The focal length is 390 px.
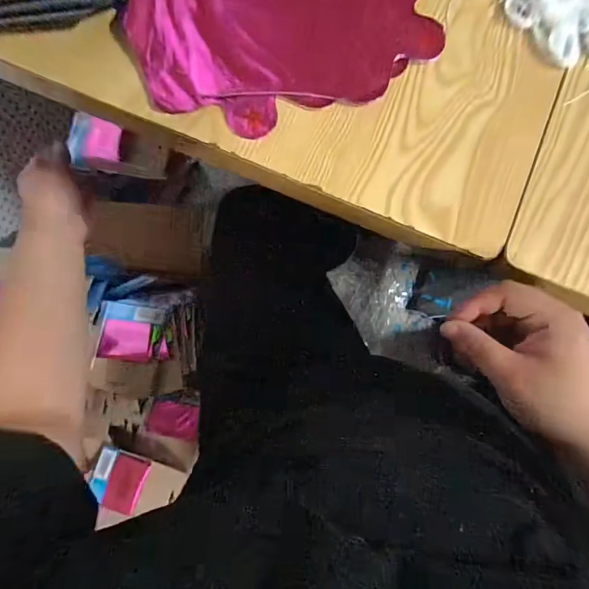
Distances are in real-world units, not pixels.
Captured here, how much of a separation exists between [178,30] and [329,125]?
0.159 metres

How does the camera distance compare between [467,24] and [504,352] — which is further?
[467,24]

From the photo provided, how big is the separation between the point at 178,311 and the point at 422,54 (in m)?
0.534

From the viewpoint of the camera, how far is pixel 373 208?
32.9cm

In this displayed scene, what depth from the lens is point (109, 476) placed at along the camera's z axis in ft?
2.264

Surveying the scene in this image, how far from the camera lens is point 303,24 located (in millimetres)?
356

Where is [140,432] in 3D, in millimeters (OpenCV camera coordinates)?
(-279, 251, 734)

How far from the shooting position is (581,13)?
346 millimetres

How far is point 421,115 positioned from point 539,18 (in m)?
0.145

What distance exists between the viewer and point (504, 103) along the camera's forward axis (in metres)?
0.347

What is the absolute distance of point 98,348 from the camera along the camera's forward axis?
27.21 inches

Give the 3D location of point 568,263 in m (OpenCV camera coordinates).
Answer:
(0.229, -0.026, 0.317)

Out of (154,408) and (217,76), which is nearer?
(217,76)

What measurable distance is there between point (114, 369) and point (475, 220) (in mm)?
640

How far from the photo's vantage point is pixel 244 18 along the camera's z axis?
0.357 m

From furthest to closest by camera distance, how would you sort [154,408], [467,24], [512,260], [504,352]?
[154,408] → [467,24] → [512,260] → [504,352]

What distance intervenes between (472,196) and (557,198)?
7.3cm

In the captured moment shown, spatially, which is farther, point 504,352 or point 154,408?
point 154,408

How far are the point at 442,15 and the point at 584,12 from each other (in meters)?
0.127

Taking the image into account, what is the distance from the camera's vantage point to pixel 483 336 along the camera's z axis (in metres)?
0.287

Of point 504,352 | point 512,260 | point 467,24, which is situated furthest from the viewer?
point 467,24

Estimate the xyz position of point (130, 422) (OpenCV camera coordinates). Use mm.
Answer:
(-294, 232, 729)

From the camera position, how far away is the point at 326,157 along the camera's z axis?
0.338 metres
